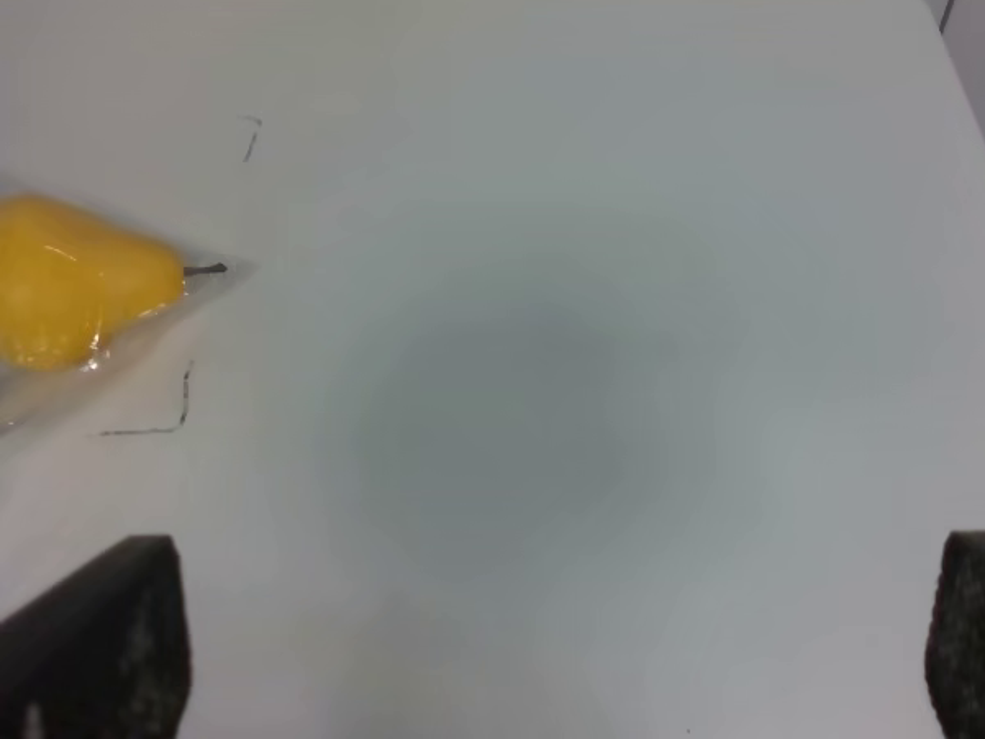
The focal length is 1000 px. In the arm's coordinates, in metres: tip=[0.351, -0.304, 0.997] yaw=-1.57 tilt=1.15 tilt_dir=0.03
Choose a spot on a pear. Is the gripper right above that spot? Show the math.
Pear: pixel (74, 297)
Spot straight below the gripper: below the image
Gap right in the image ≈ -0.199 m
Gap up in the image ≈ 0.252 m
Image right, in the arm's axes = (cos(yaw), sin(yaw)) = (cos(-1.57), sin(-1.57)) = (0.001, -1.000)
Image up, in the arm's axes = (-sin(yaw), cos(yaw)) = (1.000, 0.001)
Move = gap right * image right + gap up * image up = -0.199 * (0.001, -1.000) + 0.252 * (1.000, 0.001) = (0.252, 0.199) m
Target = tip + move = (0.351, -0.304) + (0.252, 0.199) = (0.603, -0.105) m
Distance to move = sqrt(0.252^2 + 0.199^2) = 0.321 m
Lined up (within 0.02 m)? 0.321 >= 0.02, so no
